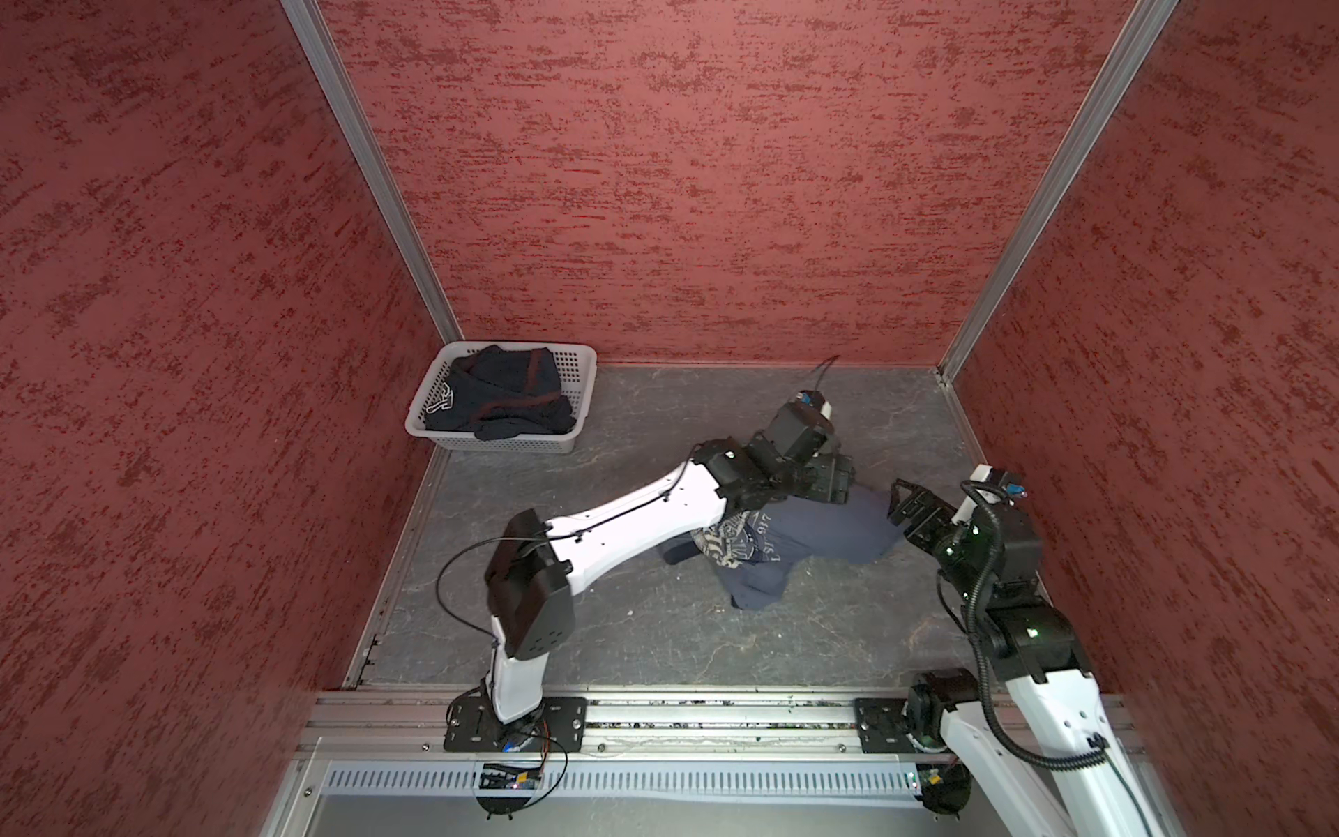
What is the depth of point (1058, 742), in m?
0.460
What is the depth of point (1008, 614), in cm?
52.1
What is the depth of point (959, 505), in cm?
101.3
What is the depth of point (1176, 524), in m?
0.697
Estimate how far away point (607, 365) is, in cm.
125.6
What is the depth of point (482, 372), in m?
1.098
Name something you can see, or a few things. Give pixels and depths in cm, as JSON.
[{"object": "aluminium base rail frame", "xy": [794, 728], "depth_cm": 76.8}, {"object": "white plastic laundry basket", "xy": [494, 395], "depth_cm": 107.0}, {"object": "dark navy maroon-trimmed tank top", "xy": [494, 393], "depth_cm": 107.5}]
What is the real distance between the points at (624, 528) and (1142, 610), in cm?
79.7
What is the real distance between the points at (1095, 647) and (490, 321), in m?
1.322
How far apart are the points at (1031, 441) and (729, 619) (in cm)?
68.3
